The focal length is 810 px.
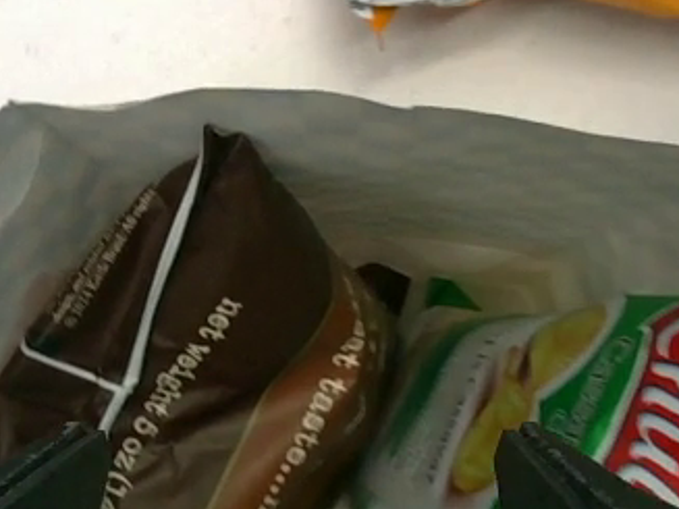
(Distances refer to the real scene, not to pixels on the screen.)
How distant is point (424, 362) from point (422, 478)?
2.39 inches

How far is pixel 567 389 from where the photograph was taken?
214 millimetres

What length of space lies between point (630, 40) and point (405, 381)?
23.8 centimetres

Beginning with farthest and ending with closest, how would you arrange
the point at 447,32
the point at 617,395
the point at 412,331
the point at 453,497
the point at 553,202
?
the point at 447,32, the point at 412,331, the point at 453,497, the point at 553,202, the point at 617,395

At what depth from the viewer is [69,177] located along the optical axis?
0.591ft

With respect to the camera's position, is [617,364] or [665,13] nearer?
[617,364]

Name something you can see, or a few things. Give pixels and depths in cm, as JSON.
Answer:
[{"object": "brown packet", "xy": [189, 381], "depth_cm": 21.8}, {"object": "green packet", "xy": [636, 412], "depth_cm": 19.1}]

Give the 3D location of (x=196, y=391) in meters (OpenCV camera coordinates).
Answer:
(-0.039, 0.038, 0.220)

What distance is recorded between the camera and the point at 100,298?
20.5 centimetres

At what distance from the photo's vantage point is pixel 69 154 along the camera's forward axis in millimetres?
174

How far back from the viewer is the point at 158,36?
0.46 meters

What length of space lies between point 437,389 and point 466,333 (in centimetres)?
2.6

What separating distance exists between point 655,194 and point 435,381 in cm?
12.2

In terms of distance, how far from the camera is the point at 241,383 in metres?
0.22

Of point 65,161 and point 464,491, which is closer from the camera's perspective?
point 65,161

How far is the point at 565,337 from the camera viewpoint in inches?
9.11

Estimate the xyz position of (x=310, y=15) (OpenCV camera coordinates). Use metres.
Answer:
(-0.016, -0.129, 0.458)

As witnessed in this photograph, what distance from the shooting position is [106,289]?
0.20m
